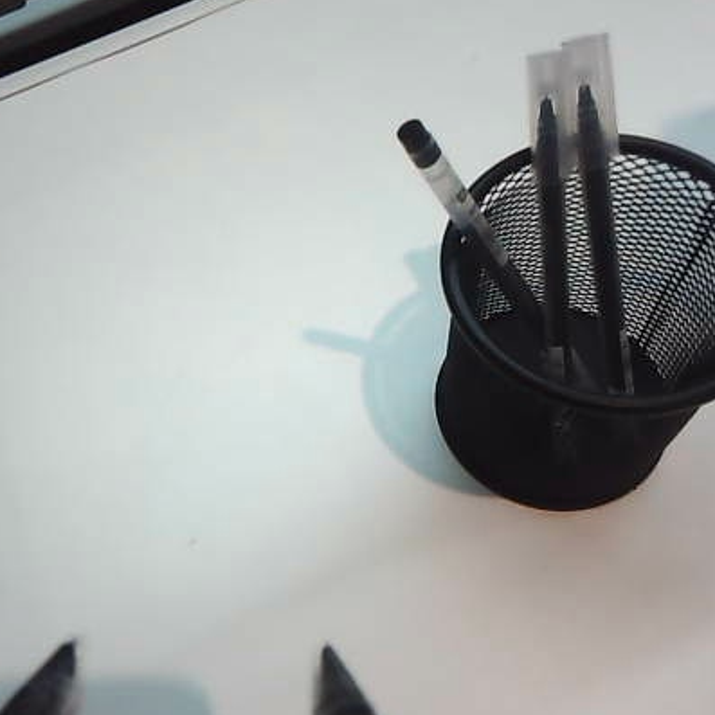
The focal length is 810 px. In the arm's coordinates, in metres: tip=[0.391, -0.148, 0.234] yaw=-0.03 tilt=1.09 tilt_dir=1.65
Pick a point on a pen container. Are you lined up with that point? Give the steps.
Pen container: pixel (613, 323)
Where the gripper would land if lowered vertically: below the picture
Error right in the picture ~ 0.089 m
Error up in the picture ~ 0.125 m
Picture right, in the arm's axes = (cos(yaw), sin(yaw)) = (cos(-0.03), sin(-0.03)) = (1.000, -0.030)
Picture up, in the arm's axes = (-sin(yaw), cos(yaw)) = (0.030, 1.000)
Move = error right * picture right + error up * picture up = 0.089 * (1.000, -0.030) + 0.125 * (0.030, 1.000) = (0.093, 0.122) m
Goal = tip + move = (0.391, -0.148) + (0.093, 0.122) = (0.484, -0.026) m
Distance to move = sqrt(0.093**2 + 0.122**2) = 0.153 m
Lined up (within 0.02 m)? 0.153 >= 0.02, so no
